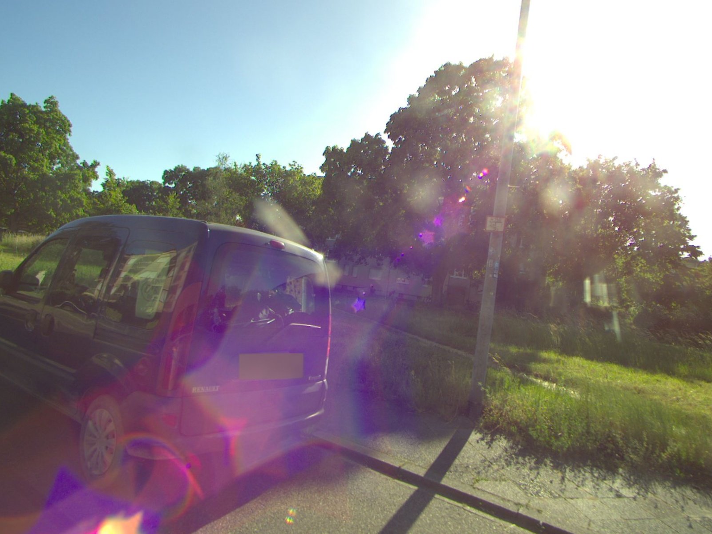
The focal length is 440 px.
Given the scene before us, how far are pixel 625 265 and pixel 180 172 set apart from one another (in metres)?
65.2

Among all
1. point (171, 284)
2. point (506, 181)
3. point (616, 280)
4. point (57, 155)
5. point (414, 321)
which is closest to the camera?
point (171, 284)

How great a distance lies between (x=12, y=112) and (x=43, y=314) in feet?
151

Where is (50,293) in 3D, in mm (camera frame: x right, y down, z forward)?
(-2356, 201, 3524)

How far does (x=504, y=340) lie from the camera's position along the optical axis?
12.9 meters

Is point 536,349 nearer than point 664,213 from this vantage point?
Yes

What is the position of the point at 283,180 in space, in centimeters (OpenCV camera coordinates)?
(-712, -822, 4414)

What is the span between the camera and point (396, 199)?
89.2 ft

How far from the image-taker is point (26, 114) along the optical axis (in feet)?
127

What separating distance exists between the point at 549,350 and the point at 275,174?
32.8 m

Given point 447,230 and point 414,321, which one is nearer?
point 414,321

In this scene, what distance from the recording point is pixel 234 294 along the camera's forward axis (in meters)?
2.84

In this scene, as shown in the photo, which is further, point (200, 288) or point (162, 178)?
point (162, 178)

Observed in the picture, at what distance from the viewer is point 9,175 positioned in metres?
41.0

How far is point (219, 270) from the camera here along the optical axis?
111 inches

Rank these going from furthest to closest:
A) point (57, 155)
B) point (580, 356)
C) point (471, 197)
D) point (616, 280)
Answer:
1. point (57, 155)
2. point (616, 280)
3. point (471, 197)
4. point (580, 356)

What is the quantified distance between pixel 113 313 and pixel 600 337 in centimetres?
1305

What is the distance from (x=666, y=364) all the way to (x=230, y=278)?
1189 centimetres

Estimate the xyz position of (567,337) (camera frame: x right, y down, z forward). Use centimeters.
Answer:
(593, 189, 1198)

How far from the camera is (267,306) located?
321 centimetres

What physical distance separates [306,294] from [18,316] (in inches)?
95.6

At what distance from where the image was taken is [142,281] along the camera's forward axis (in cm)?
299

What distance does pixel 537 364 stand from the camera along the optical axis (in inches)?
359
